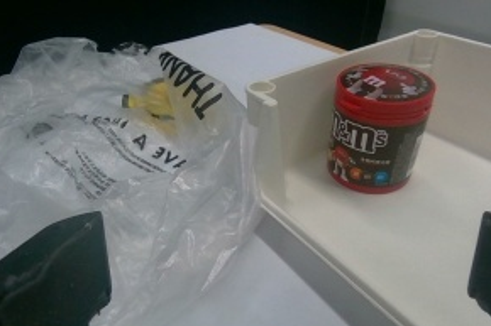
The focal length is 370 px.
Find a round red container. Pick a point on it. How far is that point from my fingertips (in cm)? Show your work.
Where the fingertips would meet: at (285, 223), depth ≈ 11.2 cm
Round red container: at (385, 92), depth ≈ 22.9 cm
Forward = object depth − fingertip depth = 22.9 − 11.2 = 11.7 cm
Right of the fingertips ≈ 7.1 cm
Down from the fingertips ≈ -7.5 cm
Distance = √(forward² + right² + down²) = √(11.7² + 7.1² + (-7.5)²) = 15.6 cm
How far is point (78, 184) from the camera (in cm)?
28.0
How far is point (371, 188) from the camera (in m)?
0.266
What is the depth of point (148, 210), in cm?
22.4
